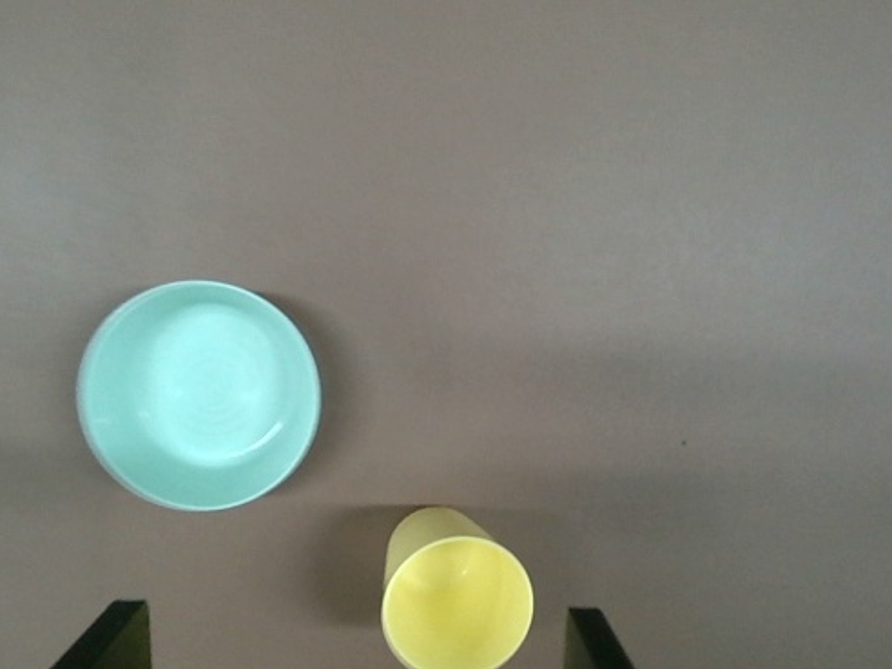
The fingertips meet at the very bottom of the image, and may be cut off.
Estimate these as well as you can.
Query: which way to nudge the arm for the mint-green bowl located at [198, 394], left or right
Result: Left.
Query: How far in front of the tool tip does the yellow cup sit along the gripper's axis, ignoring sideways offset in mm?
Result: 246 mm.
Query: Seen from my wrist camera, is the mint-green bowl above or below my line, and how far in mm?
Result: Up by 33 mm.
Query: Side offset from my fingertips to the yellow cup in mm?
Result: Right by 42 mm.
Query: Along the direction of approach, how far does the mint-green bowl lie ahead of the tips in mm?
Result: 240 mm.
